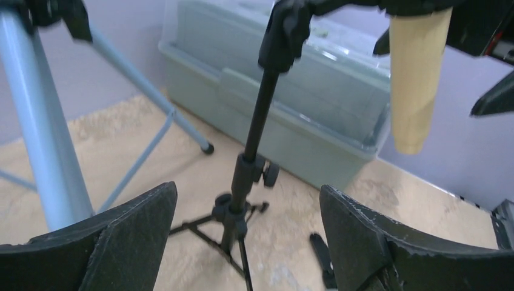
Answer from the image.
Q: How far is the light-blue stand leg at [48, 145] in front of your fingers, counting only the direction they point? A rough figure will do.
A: roughly 1 centimetre
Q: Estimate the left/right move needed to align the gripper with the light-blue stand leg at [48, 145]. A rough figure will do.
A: left: 10 centimetres
